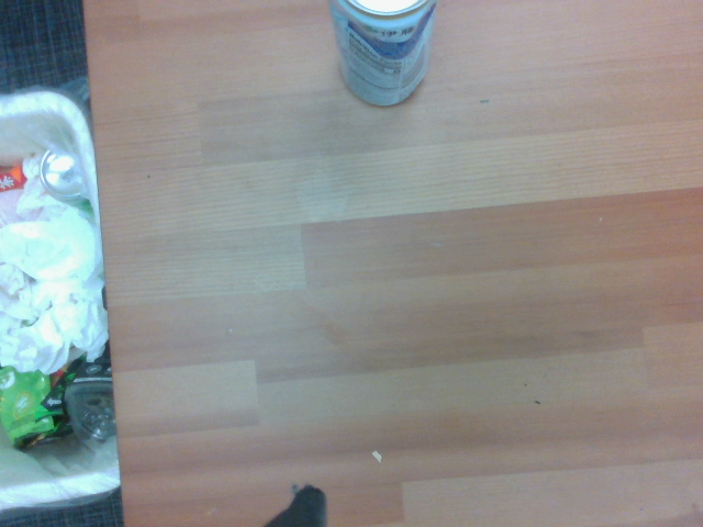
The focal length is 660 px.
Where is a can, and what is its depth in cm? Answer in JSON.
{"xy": [382, 48], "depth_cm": 34.7}
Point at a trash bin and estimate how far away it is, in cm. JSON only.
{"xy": [54, 485], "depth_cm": 91.2}
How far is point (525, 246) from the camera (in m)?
0.44
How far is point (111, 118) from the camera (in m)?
0.45
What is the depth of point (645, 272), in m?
0.44
